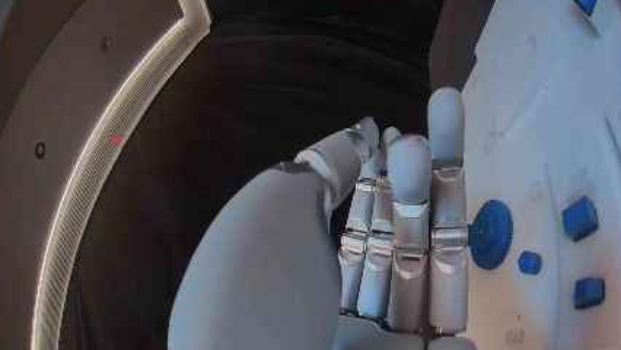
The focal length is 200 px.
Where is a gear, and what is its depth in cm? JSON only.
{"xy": [490, 234], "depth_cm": 14.9}
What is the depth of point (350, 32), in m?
1.031
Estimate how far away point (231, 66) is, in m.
1.102
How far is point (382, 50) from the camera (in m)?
0.938
